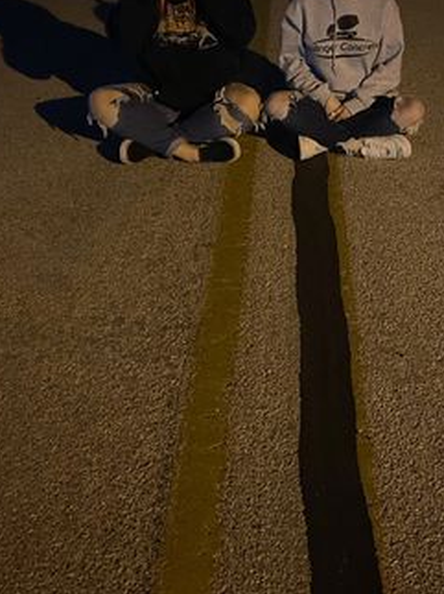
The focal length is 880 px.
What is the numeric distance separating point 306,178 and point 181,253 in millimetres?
1026

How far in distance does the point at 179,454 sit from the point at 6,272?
1539 mm

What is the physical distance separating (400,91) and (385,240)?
7.22ft

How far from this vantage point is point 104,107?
4805mm

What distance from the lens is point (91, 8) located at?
8098 mm

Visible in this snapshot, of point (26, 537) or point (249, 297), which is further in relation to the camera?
point (249, 297)

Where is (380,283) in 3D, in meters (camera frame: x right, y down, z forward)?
(0.69, -0.06, 3.77)

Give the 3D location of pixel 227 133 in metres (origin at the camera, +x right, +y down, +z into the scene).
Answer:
(0.03, -0.92, 4.93)

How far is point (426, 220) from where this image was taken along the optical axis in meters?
4.27

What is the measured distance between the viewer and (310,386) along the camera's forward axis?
317 centimetres

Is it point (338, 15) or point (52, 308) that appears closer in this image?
point (52, 308)

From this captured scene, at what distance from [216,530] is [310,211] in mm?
2147

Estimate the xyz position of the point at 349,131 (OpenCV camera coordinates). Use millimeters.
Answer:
(718, -931, 4904)

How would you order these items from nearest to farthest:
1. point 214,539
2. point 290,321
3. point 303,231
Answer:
point 214,539
point 290,321
point 303,231

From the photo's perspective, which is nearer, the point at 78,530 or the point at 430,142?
the point at 78,530

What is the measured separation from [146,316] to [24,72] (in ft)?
11.9

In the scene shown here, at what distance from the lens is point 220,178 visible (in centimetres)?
482

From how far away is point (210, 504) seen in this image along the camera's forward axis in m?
2.72

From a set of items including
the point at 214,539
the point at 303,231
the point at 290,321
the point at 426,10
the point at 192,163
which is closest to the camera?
the point at 214,539

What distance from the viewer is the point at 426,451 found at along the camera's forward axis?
2853mm

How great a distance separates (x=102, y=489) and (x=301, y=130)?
2753 mm

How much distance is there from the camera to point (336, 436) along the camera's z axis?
2.94 metres

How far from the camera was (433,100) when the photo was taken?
570cm
